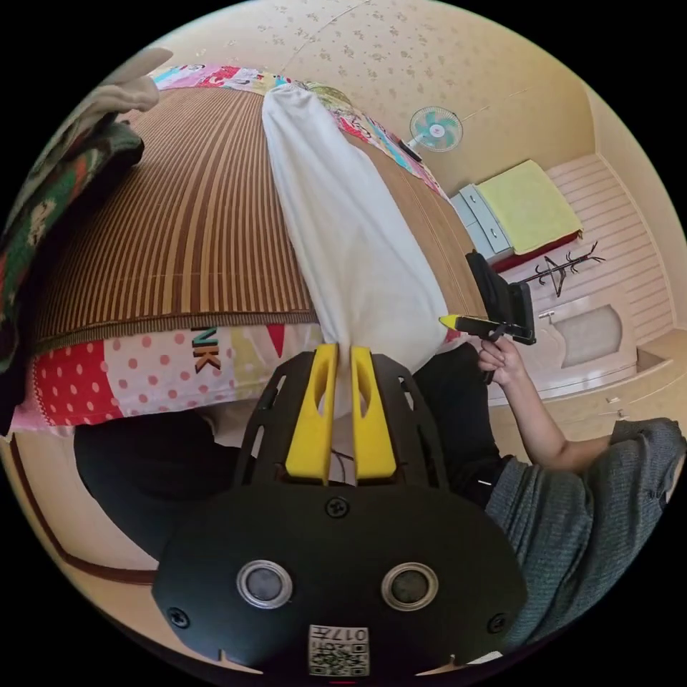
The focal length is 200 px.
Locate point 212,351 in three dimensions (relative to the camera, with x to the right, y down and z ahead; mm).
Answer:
(-163, 1, 213)

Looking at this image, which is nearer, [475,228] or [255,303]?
[255,303]

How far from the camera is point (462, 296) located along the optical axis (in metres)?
0.825

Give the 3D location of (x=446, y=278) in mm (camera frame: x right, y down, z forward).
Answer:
(424, -306, 758)

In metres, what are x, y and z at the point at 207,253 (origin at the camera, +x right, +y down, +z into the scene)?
(-0.190, -0.133, 0.218)

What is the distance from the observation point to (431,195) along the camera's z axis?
111.9cm

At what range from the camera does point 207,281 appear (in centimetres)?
21.3

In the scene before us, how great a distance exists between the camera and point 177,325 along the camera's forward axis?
0.591 ft

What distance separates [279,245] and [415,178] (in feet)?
4.567

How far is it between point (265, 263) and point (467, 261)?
1301 mm

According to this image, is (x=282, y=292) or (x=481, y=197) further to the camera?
(x=481, y=197)

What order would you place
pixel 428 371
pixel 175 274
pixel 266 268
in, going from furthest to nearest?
pixel 428 371, pixel 266 268, pixel 175 274

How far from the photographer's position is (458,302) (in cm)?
76.6

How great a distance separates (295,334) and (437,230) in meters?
1.027

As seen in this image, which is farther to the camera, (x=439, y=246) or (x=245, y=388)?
(x=439, y=246)

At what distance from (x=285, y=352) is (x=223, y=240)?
194 millimetres

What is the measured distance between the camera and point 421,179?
1133 millimetres

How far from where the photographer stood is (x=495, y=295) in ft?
3.310

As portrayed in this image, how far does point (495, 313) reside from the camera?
1.011 m

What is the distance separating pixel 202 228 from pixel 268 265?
12.2 centimetres

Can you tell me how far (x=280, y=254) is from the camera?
0.293 m

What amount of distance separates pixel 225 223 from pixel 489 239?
3.277 meters

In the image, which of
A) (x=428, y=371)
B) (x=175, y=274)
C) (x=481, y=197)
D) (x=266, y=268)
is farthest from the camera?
(x=481, y=197)
